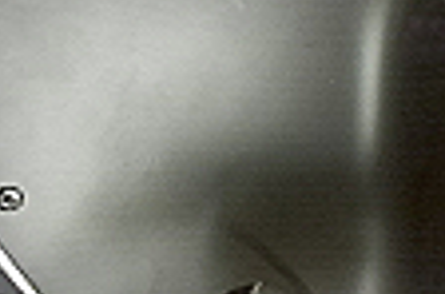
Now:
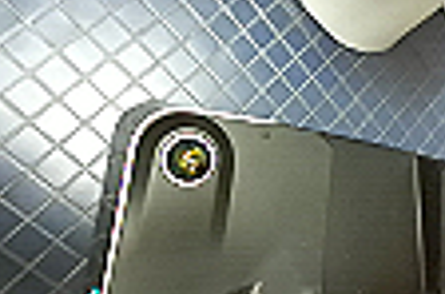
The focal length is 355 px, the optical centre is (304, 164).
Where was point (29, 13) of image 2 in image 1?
out of view
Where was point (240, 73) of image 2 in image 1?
out of view
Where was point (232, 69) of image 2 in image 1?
out of view
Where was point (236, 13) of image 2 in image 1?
out of view
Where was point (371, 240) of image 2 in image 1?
out of view
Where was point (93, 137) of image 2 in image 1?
out of view
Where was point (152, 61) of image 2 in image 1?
out of view
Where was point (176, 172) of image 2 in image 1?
out of view
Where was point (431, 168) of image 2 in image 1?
out of view
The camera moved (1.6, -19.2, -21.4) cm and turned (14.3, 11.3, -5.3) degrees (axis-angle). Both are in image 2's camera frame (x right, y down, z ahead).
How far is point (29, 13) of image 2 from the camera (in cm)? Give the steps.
Same point in image 1: out of view, so can't triangulate
Depth by eye: about 53.1 cm
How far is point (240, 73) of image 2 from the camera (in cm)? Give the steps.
Same point in image 1: out of view, so can't triangulate
Depth by eye: about 66.5 cm
